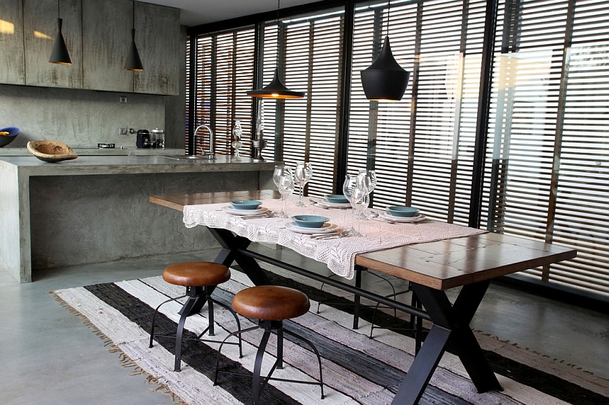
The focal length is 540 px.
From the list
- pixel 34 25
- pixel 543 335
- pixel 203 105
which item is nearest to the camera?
pixel 543 335

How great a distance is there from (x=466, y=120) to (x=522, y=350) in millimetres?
2198

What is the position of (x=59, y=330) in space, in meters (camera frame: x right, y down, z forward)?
(-1.45, 0.76, 3.24)

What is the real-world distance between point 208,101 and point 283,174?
16.6 ft

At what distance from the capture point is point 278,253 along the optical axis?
5.50 meters

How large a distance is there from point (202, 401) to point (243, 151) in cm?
507

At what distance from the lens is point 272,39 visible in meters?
6.65

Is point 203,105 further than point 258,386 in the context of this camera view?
Yes

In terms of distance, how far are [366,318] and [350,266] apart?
1.52 meters

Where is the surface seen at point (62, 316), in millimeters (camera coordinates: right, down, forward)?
(-1543, 729, 3475)

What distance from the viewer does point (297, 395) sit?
253 centimetres

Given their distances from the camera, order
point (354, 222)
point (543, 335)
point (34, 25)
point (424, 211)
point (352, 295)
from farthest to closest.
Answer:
1. point (34, 25)
2. point (424, 211)
3. point (352, 295)
4. point (543, 335)
5. point (354, 222)

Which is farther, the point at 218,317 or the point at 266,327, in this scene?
the point at 218,317

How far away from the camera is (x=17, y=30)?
5969mm

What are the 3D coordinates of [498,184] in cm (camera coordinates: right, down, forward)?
(162, -15, 457)

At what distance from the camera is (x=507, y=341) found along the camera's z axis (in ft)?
11.0

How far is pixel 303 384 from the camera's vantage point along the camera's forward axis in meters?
2.64

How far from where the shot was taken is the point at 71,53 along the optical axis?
6336 mm

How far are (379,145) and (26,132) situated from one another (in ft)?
13.8

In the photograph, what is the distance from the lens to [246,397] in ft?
8.21

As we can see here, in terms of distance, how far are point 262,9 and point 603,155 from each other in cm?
422

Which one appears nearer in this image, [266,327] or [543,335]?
[266,327]

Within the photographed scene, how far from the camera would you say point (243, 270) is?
3.69 metres
